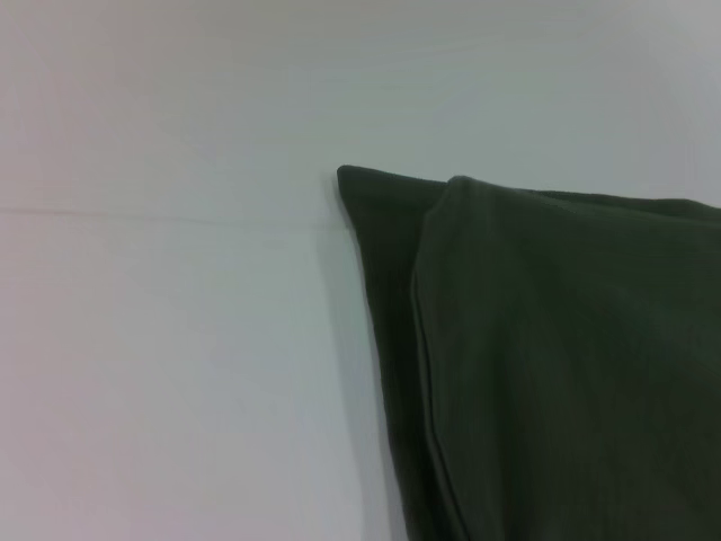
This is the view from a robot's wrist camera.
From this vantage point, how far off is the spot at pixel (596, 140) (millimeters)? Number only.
405
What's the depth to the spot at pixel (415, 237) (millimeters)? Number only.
306
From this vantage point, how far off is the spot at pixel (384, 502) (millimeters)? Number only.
212
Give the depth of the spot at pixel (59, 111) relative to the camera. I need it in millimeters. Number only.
325
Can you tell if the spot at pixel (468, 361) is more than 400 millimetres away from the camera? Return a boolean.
False
